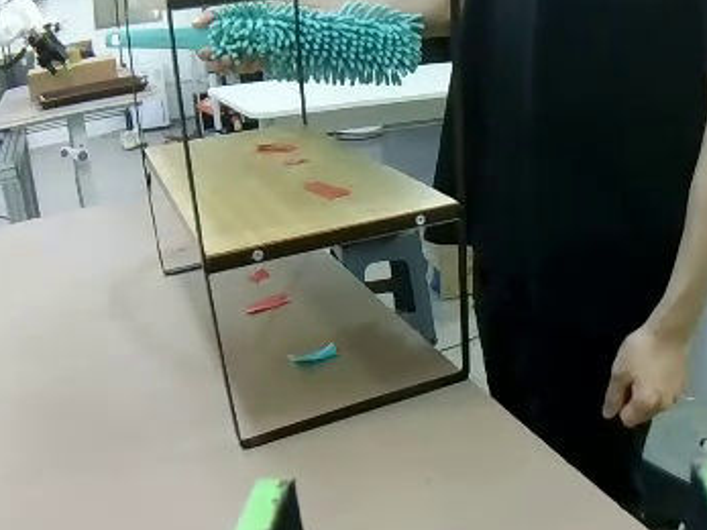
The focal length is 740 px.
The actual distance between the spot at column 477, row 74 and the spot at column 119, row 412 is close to 20.5 inches.
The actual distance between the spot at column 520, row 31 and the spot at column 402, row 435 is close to 16.2 inches.
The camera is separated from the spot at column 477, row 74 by 31.4 inches.
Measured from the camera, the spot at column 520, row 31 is 27.5 inches away.
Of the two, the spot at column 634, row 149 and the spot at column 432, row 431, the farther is the spot at column 634, row 149.
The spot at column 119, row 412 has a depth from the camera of 24.7 inches.
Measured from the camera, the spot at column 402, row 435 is 22.3 inches away.
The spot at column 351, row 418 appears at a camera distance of 23.5 inches.
